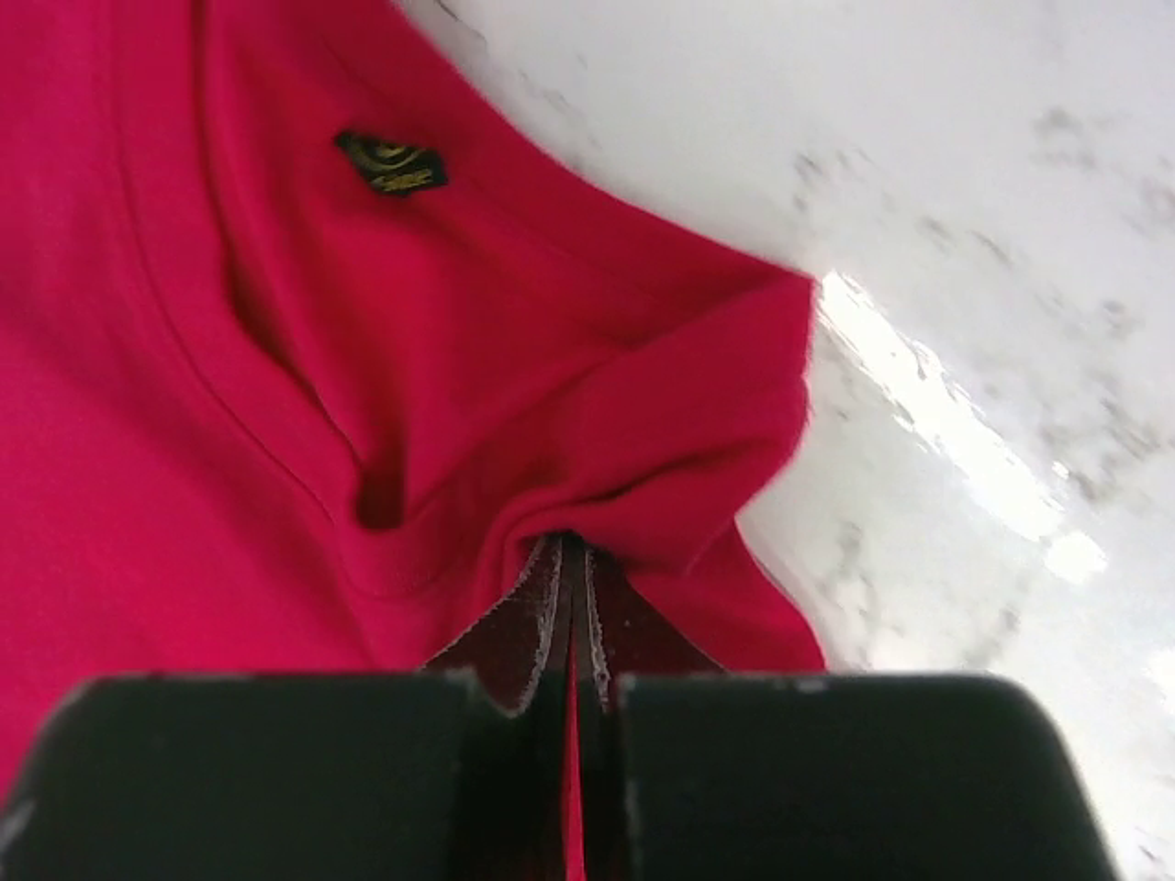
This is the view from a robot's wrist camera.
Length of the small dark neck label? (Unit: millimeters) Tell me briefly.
20 mm, roughly.
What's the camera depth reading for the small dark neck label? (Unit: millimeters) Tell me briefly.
It's 136 mm away.
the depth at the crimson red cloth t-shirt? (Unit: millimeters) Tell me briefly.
It's 152 mm away.
